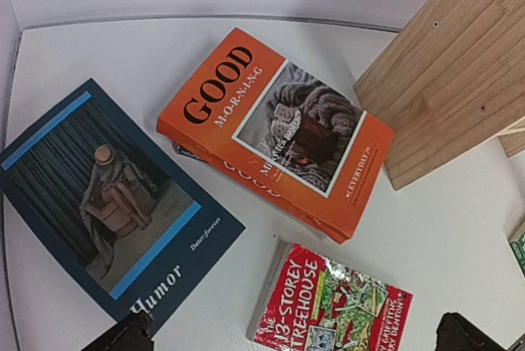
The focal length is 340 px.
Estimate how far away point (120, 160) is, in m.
0.353
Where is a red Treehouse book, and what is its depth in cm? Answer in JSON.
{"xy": [324, 313], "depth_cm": 39.4}
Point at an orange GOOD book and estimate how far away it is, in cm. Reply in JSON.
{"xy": [251, 114], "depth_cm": 41.2}
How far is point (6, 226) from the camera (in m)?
0.299
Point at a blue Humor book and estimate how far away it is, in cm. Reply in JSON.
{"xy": [123, 219], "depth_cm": 33.0}
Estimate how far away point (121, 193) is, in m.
0.340
